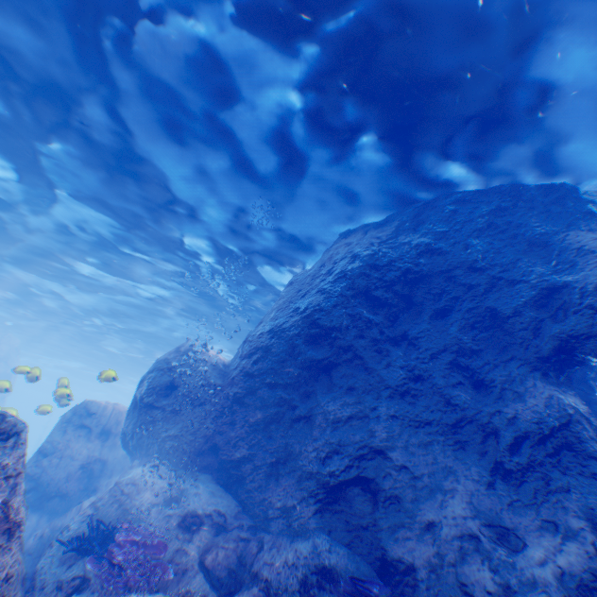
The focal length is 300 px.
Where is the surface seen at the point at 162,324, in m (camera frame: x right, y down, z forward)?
(-9.60, 1.84, 21.40)

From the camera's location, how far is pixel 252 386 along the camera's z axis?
815cm

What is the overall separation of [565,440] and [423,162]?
682 cm

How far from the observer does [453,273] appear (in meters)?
7.89

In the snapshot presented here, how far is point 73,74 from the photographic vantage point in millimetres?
7596

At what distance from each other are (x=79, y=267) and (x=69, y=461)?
1006 cm

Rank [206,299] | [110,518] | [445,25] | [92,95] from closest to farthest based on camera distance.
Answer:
[445,25], [110,518], [92,95], [206,299]

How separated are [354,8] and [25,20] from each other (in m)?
7.26

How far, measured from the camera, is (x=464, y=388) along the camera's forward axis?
22.6ft

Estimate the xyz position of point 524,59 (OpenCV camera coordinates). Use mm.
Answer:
(4369, -4625, 5857)

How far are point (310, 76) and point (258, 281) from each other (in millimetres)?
8911

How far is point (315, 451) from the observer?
22.4 feet

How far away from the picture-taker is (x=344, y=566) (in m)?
5.43

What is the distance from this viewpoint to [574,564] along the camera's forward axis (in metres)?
4.30

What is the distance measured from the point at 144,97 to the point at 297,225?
18.1 ft

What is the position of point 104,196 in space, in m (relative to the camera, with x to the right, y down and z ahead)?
(-7.18, -3.79, 11.18)

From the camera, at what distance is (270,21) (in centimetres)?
604

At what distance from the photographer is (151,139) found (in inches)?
346

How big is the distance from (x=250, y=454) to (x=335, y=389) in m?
2.69

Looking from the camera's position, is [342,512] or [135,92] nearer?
[342,512]

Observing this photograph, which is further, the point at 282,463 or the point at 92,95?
the point at 92,95

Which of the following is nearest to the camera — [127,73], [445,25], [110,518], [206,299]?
[445,25]

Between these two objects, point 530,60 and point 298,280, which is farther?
point 298,280
